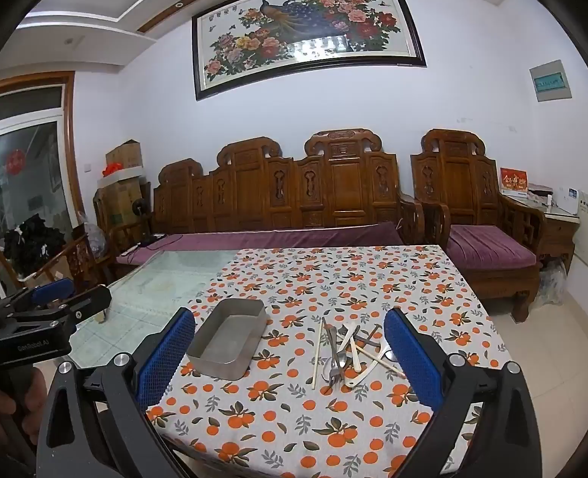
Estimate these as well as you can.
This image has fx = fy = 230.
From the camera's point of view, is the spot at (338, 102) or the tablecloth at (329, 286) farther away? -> the spot at (338, 102)
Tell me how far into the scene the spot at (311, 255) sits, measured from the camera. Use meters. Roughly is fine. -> ~0.9 m
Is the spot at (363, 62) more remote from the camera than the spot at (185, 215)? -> no
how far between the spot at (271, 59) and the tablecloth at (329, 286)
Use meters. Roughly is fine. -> ~1.7 m
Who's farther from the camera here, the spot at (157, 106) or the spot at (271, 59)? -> the spot at (157, 106)
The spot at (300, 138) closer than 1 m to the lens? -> no
